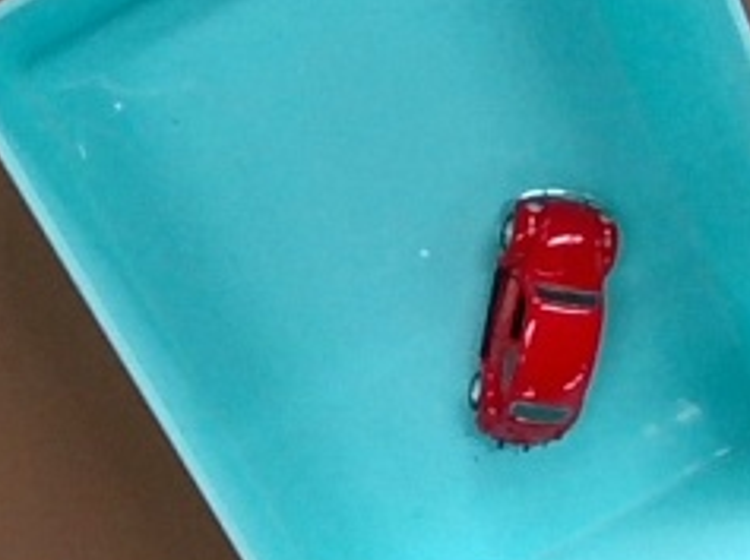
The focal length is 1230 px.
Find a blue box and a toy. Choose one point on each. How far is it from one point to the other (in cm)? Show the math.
Blue box: pixel (267, 115), depth: about 45.4 cm
Toy: pixel (549, 292), depth: about 45.0 cm
Offset in the image plane: about 12.3 cm
Depth offset = 45.4 - 45.0 = 0.4 cm
Total distance = sqrt(offset in the image plane^2 + depth offset^2) = sqrt(12.3^2 + 0.4^2) = 12.3 cm
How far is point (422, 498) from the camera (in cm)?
50.0
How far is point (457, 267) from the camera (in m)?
0.47
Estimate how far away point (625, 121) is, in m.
0.46
